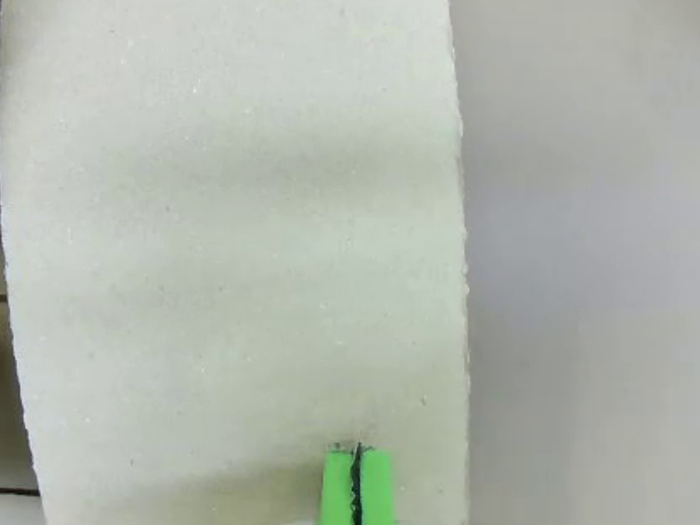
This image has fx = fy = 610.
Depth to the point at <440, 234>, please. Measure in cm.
13.8
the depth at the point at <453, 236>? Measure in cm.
13.9
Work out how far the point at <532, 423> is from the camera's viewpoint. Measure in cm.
24.9
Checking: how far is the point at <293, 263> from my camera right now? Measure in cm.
13.9
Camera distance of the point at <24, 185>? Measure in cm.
13.6
